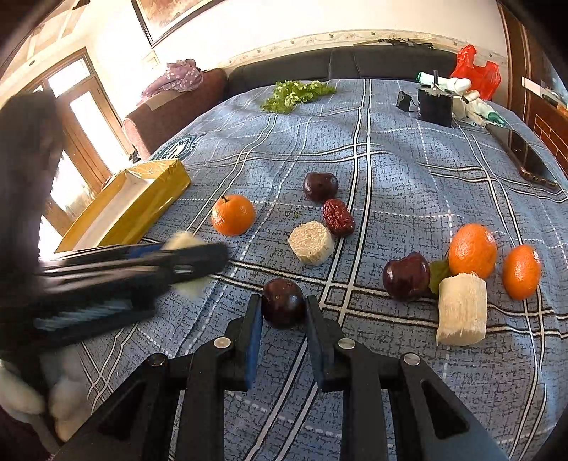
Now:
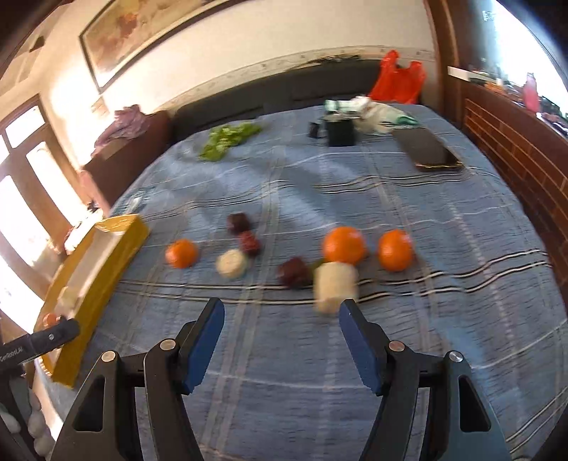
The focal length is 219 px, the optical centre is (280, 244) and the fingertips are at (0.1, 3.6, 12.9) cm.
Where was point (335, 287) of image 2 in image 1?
[471, 312]
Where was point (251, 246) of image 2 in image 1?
[341, 222]
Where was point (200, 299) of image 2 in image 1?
[252, 287]
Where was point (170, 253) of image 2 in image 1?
[217, 211]
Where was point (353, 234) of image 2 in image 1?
[490, 238]
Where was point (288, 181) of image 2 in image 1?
[383, 146]
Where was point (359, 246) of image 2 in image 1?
[492, 257]
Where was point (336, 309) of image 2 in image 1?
[459, 342]
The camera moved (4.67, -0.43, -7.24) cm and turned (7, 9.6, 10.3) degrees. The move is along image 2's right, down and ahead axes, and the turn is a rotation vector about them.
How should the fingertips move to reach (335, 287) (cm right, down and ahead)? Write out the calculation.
Same point in image 1: (471, 312)
Lens distortion: too large to triangulate
Depth by eye: about 15.7 cm
Right of the camera: about 4.1 cm
Down from the camera: about 3.2 cm
From the fingertips = (right, down, depth) - fingertips = (4.1, 3.2, 15.7) - (0.1, 3.6, 12.9) = (4.0, -0.4, 2.8) cm
Would closing now pinch that exact spot? no
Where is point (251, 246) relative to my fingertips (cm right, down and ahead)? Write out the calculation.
Same point in image 1: (341, 222)
Lens distortion: small
Without the rotation = (341, 222) rotated by (-7, -9.6, -10.3) degrees = (300, 242)
Shift in x = 300 - 251 = 49 px
Pixels from centre = 300 - 280 = 20 px
Depth = (focal length * move right - pixels from centre * move ahead) / shift = (219 * 4.67 - 20 * (-7.24)) / 49 = (1022.73 - (-144.8)) / 49 = 1167.53 / 49 = 23.8 cm
Right of the camera = (x - centre x) * depth / focal length = (251 - 280) * 23.8 / 219 = -3.2 cm
Down from the camera = (y - centre y) * depth / focal length = (246 - 244) * 23.8 / 219 = 0.2 cm
From the fingertips = (right, down, depth) - fingertips = (-3.2, 0.2, 23.8) - (0.1, 3.6, 12.9) = (-3.3, -3.4, 10.9) cm
Would closing now pinch that exact spot? no
